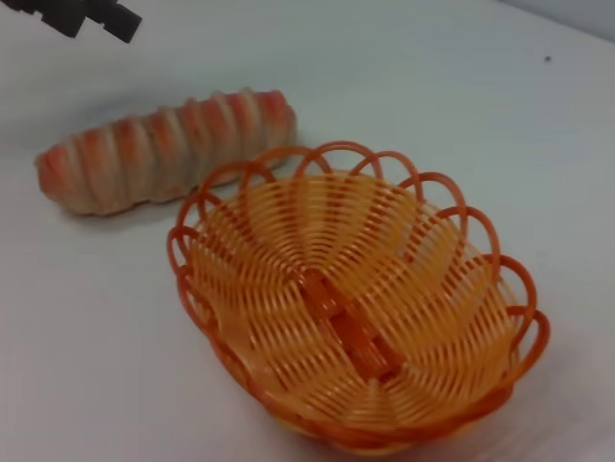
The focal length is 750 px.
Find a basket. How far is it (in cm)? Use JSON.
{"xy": [354, 313], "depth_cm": 32.1}
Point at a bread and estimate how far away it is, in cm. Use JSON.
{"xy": [161, 154], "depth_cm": 40.5}
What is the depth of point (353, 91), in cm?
52.4
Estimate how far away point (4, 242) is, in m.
0.398
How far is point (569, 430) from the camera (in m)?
0.274
